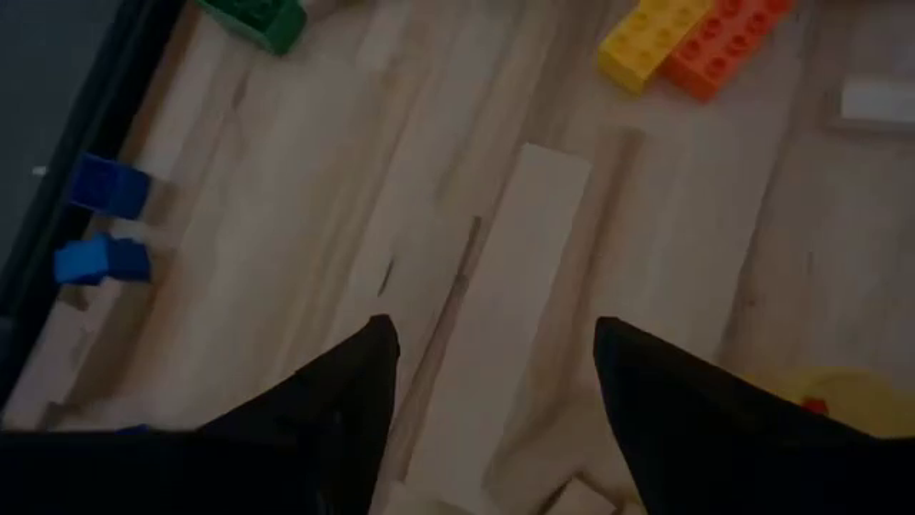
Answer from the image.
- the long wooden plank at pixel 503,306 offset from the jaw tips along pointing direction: 13.9 centimeters.
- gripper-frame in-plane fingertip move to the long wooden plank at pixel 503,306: 1.4 centimeters right, 5.7 centimeters down.
